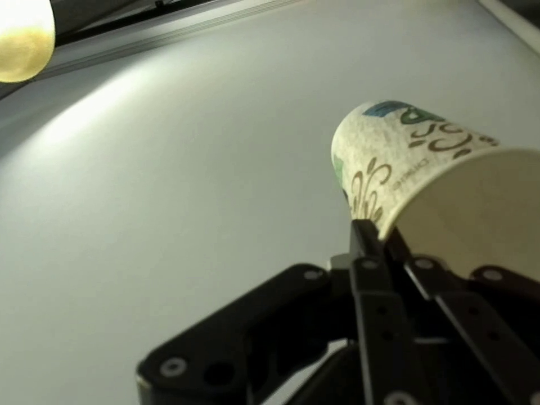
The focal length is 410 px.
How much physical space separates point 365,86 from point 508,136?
1.020 feet

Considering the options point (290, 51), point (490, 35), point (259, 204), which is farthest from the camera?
point (290, 51)

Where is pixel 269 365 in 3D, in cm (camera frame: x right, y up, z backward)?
(0.0, -4.1, -10.5)

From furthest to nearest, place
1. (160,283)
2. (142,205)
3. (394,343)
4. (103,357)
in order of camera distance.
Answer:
(142,205)
(160,283)
(103,357)
(394,343)

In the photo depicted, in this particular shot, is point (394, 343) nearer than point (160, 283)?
Yes

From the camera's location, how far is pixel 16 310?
0.509 m

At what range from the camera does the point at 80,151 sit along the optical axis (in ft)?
2.898

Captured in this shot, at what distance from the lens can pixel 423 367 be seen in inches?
3.01

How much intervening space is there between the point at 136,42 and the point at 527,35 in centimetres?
134.4

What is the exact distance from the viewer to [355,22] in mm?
1154

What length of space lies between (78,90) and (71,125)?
32.2 centimetres

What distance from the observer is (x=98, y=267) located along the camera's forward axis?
530 millimetres

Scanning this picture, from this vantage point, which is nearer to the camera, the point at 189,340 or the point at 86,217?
the point at 189,340

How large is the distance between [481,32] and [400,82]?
0.267 m

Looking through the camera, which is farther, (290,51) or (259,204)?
(290,51)

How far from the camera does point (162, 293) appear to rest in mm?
456

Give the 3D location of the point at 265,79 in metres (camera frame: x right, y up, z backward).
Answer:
(-0.009, 0.284, -0.952)

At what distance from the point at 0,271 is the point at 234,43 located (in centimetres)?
98.2

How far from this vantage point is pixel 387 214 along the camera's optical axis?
0.150m

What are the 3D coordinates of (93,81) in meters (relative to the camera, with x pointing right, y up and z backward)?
(-0.558, 0.386, -1.353)

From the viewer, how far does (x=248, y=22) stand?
1525mm

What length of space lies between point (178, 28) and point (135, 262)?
4.376ft

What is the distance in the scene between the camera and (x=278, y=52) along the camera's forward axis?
3.637 ft
